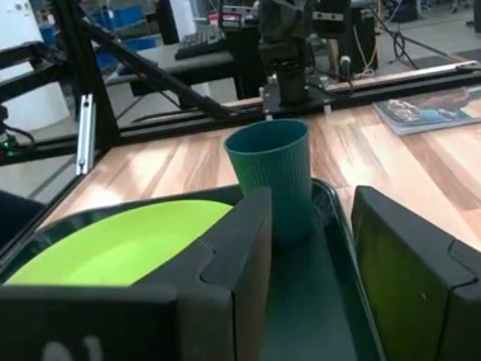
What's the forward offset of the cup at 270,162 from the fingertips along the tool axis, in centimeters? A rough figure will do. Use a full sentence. The gripper's remaining advance to be level with the cup at 270,162 is 25 cm.
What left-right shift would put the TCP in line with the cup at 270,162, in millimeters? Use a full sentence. Lining my fingers up with the cup at 270,162 takes a sideways move of 14 mm to the left.
